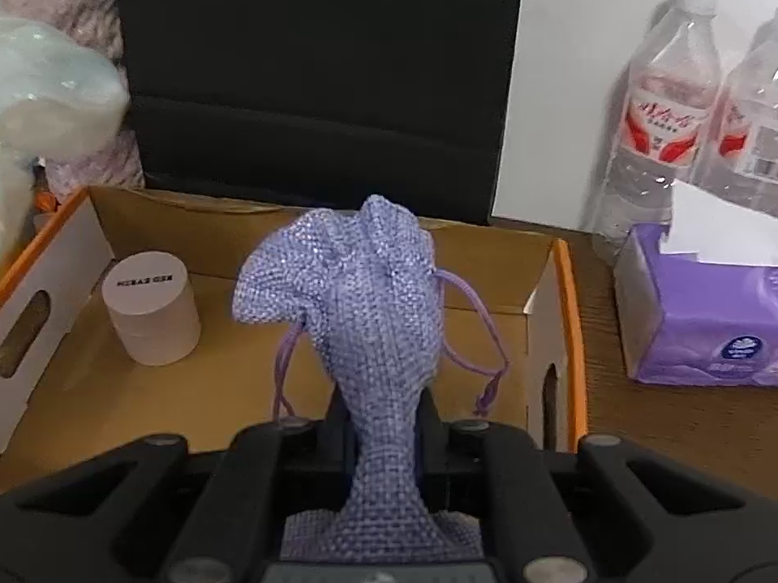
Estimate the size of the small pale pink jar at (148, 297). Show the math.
Physical size ~ 7.4 cm
Endpoints: (137, 253), (165, 365)
Size in the image = sqrt((165 - 137)**2 + (365 - 253)**2) = 115 px
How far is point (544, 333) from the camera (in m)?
0.356
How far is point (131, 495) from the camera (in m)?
0.069
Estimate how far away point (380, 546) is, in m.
0.089
